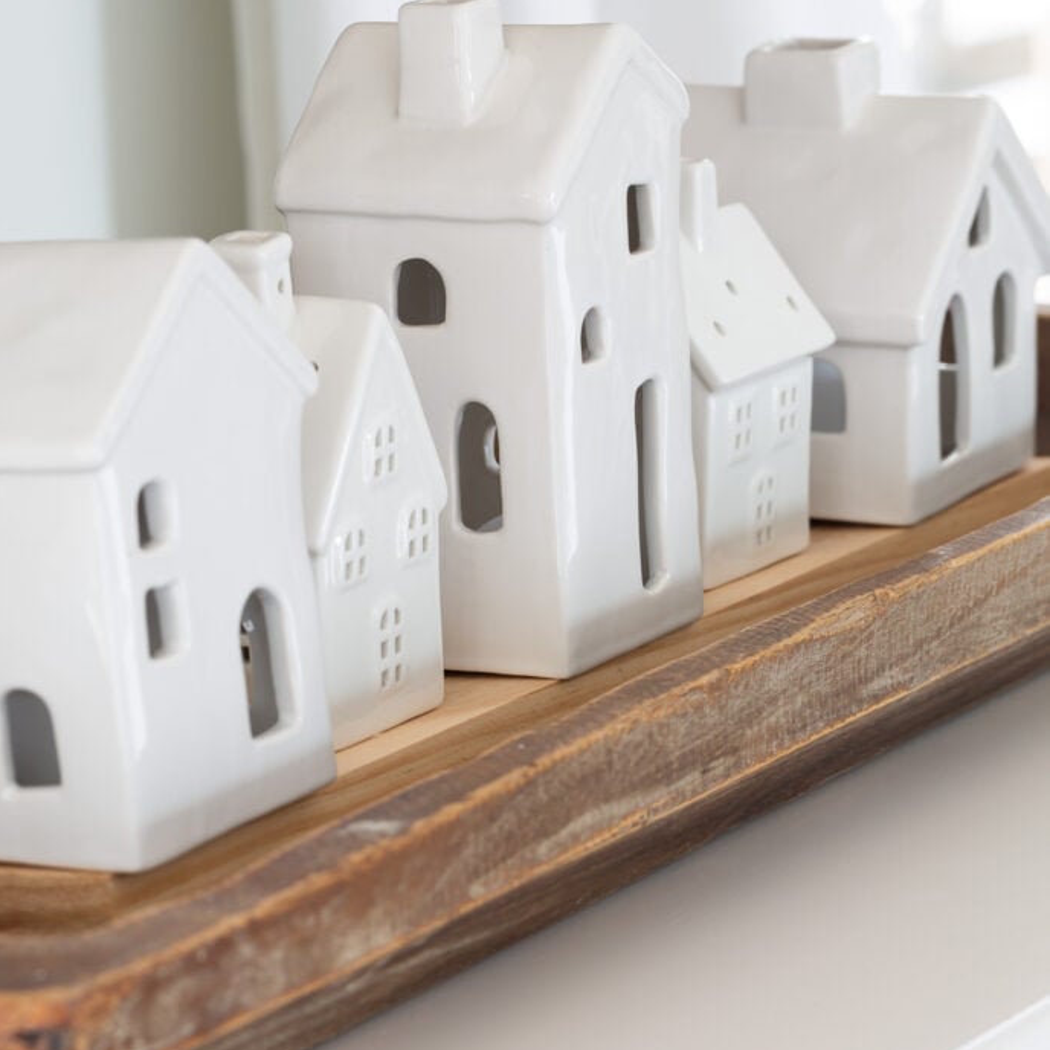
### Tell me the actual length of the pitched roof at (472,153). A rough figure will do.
approx. 95mm

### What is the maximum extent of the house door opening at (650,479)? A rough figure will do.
approx. 51mm

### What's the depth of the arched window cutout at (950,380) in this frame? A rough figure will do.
approx. 999mm

